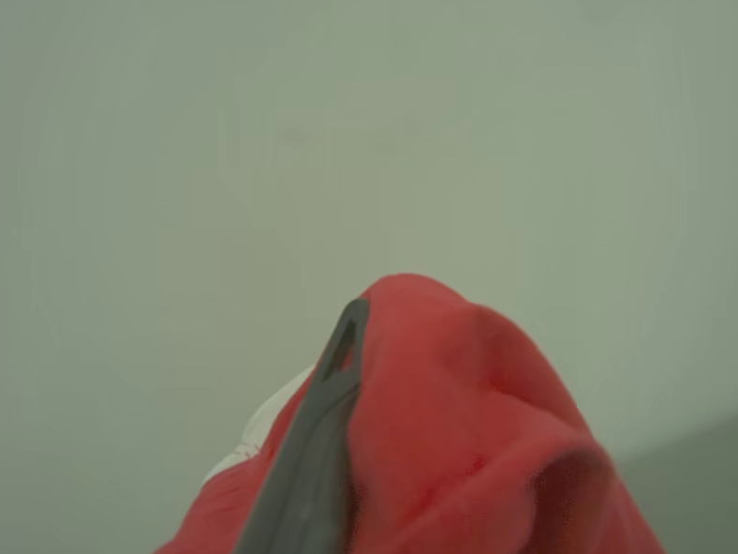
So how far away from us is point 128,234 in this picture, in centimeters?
32.7 centimeters
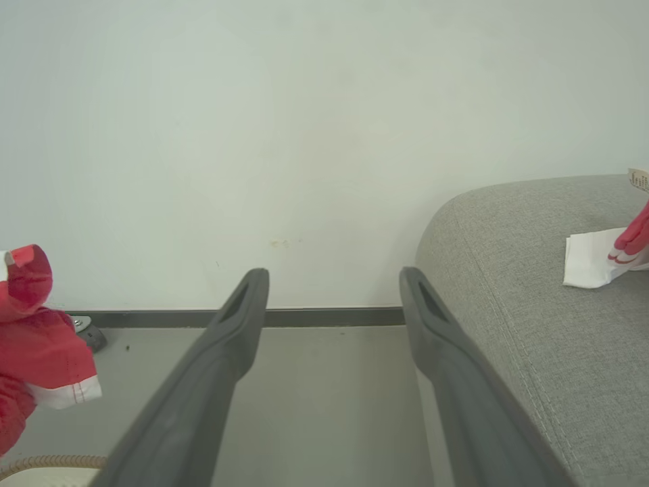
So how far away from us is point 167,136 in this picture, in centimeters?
53.3 centimeters
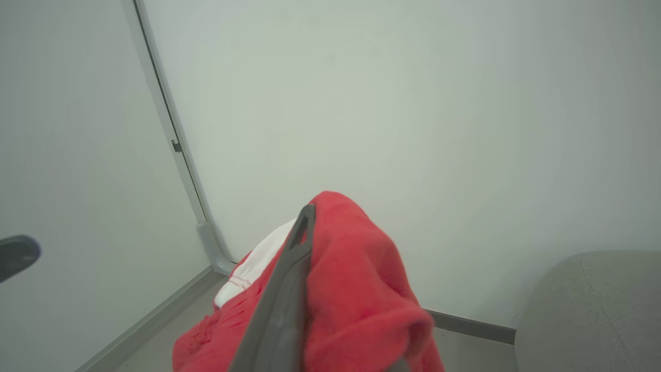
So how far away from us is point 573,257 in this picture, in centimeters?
38.3 centimeters
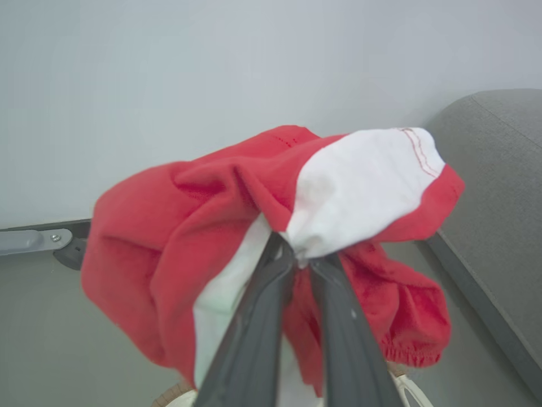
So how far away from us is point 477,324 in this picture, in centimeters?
48.7 centimeters
